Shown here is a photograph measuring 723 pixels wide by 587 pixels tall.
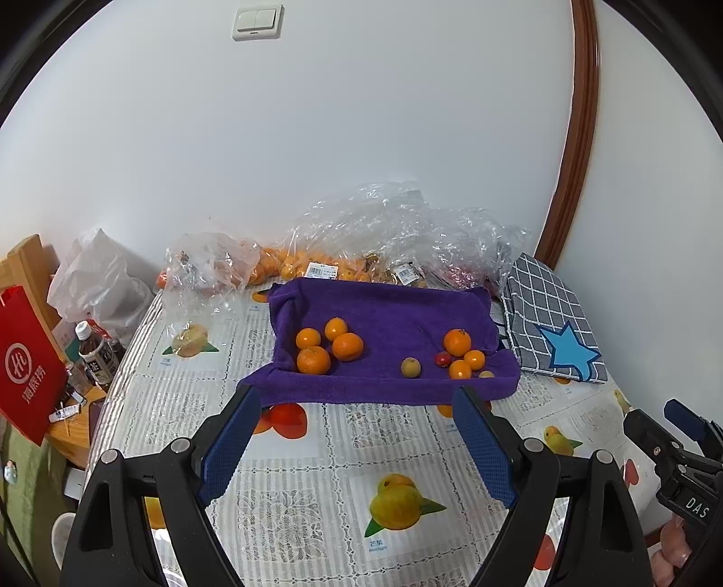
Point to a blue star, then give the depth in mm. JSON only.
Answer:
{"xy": [572, 351], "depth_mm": 410}

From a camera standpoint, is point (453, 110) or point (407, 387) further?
point (453, 110)

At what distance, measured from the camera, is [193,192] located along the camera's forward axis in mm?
462

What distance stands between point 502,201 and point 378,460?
2.129 feet

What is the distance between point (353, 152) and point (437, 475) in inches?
21.72

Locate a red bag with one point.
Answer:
(27, 361)

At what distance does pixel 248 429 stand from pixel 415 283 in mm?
463

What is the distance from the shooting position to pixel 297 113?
0.417 meters

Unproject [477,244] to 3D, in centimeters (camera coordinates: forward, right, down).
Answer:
(48.6, 23.1, -13.1)

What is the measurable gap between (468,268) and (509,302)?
10.9 cm

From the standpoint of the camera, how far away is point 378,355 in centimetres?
38.4

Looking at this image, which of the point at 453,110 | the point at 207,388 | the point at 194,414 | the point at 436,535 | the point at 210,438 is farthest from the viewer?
the point at 453,110

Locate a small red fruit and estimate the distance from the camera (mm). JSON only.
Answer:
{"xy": [442, 359], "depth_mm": 374}

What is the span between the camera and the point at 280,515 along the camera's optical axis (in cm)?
20.1

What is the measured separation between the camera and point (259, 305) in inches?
17.40

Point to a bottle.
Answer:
(93, 352)

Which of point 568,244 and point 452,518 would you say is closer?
point 452,518

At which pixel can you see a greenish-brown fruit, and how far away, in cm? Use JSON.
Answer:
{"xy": [410, 367], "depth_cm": 34.5}

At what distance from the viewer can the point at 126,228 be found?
458 mm

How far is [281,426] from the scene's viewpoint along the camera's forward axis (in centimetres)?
28.1

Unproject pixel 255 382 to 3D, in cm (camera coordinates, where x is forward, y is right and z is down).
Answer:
(29.0, -11.3, 7.8)

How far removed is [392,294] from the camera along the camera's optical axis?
0.477 metres

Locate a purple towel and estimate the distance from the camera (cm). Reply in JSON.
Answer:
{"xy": [393, 316], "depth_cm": 45.7}
